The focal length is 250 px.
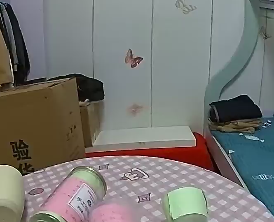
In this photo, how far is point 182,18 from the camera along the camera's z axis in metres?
1.64

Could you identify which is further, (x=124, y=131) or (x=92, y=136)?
(x=124, y=131)

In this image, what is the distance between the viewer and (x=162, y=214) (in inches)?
14.10

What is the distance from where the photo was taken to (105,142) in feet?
5.20

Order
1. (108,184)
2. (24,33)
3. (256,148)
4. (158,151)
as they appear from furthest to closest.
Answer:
1. (24,33)
2. (158,151)
3. (256,148)
4. (108,184)

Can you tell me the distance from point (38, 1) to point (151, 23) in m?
0.80

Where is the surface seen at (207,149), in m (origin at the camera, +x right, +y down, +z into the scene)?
(0.473, 0.249, 1.648)

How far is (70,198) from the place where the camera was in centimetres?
31.0

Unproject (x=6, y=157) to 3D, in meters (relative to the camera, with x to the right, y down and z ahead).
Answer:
(-0.655, 0.191, 1.138)

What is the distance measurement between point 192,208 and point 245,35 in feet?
5.30

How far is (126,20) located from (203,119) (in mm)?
889

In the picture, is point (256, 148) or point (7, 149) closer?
point (7, 149)

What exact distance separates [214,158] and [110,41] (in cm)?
102.9

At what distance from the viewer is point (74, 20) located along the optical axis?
5.445ft

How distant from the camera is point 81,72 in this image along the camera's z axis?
1744 millimetres

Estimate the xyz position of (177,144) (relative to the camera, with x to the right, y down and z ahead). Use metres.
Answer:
(0.239, 0.200, 1.510)

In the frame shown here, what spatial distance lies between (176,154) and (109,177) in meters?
1.03

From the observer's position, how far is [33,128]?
1.09 metres

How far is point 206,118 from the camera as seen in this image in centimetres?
171.6

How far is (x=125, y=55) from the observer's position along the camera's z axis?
1.71 m

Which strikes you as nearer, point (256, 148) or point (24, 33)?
point (256, 148)

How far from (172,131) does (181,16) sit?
0.79m

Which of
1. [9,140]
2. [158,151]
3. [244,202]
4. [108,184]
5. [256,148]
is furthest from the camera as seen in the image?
[158,151]
